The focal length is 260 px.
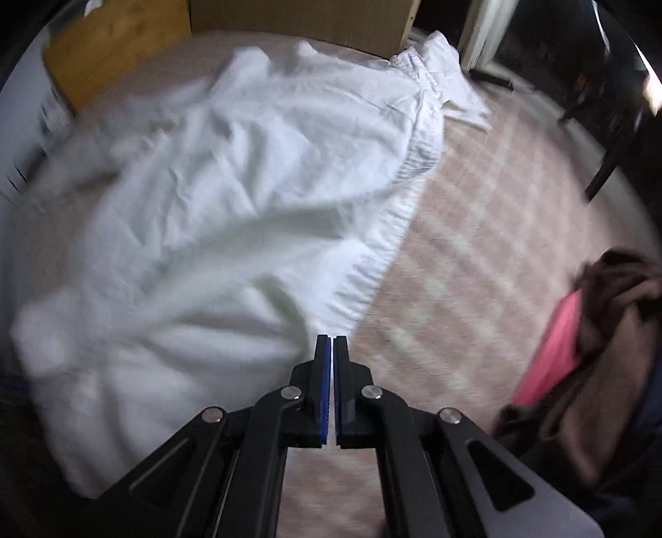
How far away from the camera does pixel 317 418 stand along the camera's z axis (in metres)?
0.07

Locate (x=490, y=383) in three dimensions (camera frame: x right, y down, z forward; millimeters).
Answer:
(104, 72, 131)

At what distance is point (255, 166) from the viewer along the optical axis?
15.6cm

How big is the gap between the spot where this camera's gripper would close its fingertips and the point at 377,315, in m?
0.03

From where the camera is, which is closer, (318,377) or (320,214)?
(318,377)

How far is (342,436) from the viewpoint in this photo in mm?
62

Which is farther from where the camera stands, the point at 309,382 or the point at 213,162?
the point at 213,162

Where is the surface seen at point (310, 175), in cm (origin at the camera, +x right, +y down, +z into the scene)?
(-1.5, -6.4, 15.7)

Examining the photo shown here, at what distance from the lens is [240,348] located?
129 millimetres

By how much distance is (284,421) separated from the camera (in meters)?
0.06

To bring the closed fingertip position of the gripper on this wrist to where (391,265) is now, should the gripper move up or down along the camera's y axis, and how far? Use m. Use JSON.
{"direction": "up", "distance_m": 0.042}

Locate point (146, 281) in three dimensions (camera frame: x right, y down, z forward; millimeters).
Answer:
(-123, 5, 135)

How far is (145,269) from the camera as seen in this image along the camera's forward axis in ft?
0.45

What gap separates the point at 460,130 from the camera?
0.20 m

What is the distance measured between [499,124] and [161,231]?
1.144 ft

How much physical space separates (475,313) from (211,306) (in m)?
0.16

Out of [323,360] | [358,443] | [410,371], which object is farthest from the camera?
[410,371]

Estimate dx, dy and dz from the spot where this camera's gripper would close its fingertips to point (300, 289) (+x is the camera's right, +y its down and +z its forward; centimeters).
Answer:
(-1.8, -2.8, 0.4)

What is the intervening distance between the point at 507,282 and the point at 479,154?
12.4 centimetres

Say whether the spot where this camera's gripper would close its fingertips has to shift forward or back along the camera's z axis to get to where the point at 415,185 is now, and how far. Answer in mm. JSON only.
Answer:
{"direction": "forward", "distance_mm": 44}

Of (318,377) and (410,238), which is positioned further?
(410,238)

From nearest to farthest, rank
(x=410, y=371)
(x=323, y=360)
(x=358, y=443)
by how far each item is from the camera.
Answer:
1. (x=358, y=443)
2. (x=323, y=360)
3. (x=410, y=371)

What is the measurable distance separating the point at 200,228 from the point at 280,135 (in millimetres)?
87

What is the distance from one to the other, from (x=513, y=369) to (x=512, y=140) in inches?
9.42

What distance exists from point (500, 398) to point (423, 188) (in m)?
0.16

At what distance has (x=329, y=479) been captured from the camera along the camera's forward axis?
0.385 feet

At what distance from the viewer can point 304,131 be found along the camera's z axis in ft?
0.55
